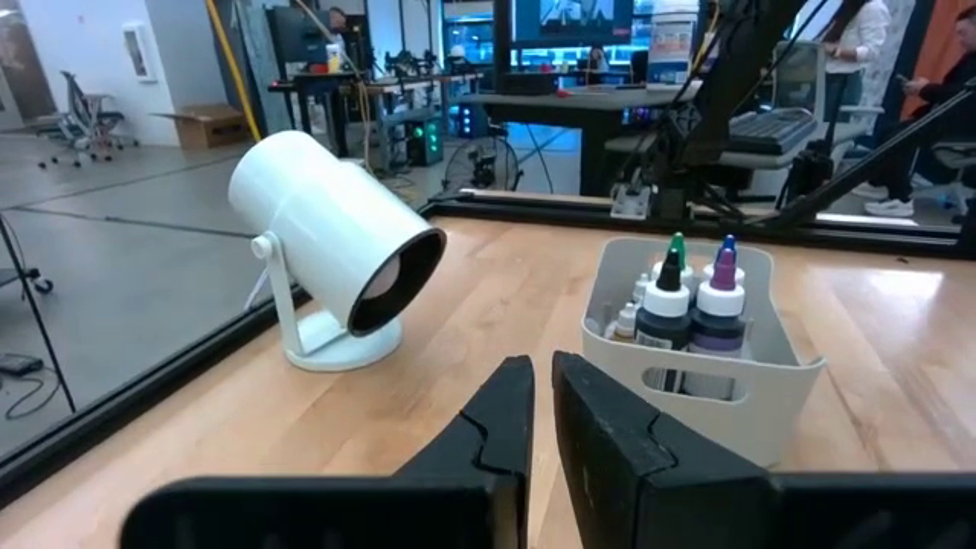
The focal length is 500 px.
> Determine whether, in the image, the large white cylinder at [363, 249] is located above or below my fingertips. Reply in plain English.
The large white cylinder at [363, 249] appears above the fingertips in the image.
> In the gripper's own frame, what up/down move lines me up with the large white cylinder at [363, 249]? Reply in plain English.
Go 0.046 meters down.
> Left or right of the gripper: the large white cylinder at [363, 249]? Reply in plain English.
Going by the photo, left.
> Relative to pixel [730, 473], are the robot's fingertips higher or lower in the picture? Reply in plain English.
The robot's fingertips are higher in the picture.
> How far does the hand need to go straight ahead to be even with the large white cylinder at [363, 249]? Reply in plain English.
Looks like 0.247 meters.
